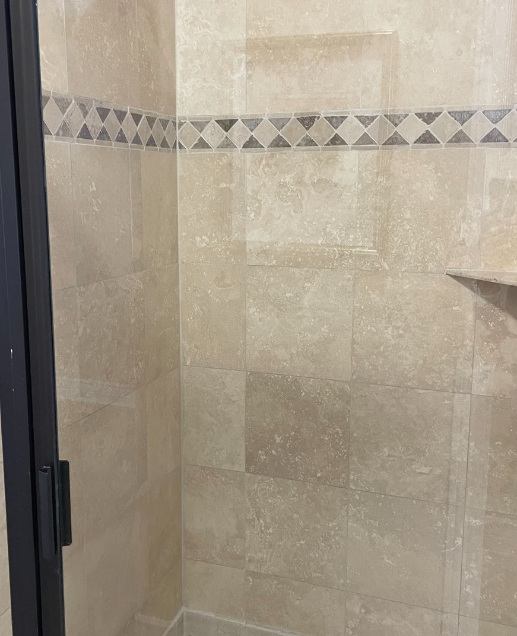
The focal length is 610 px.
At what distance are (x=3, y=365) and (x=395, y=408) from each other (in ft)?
2.06

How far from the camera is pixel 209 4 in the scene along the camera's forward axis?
39.4 inches

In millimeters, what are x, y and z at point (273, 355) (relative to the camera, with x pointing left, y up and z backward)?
(-26, -67, -1104)

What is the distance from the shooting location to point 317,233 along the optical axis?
1015 mm

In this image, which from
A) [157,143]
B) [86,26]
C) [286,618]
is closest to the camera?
[86,26]

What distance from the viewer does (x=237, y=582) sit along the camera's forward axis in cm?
119

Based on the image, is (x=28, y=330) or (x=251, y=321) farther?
(x=251, y=321)

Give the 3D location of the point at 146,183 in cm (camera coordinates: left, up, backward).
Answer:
(18, 22, -97)

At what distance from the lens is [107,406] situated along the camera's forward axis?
93cm

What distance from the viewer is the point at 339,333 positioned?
41.0 inches

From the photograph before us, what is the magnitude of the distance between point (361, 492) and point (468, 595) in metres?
0.23

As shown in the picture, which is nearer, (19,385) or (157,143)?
(19,385)

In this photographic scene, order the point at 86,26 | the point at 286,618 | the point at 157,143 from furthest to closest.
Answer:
the point at 286,618
the point at 157,143
the point at 86,26

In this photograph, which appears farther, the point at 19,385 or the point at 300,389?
the point at 300,389

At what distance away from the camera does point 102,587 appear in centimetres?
98

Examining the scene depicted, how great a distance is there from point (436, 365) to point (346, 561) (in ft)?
1.36

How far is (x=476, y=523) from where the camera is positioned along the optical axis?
3.28ft

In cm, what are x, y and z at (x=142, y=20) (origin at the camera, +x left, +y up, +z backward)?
(18, 46, -92)

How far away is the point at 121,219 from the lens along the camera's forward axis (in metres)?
0.91

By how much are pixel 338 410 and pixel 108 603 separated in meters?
0.50

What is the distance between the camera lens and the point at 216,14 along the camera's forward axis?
1004 millimetres

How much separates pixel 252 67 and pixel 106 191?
35 centimetres

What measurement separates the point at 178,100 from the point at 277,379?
0.52 m
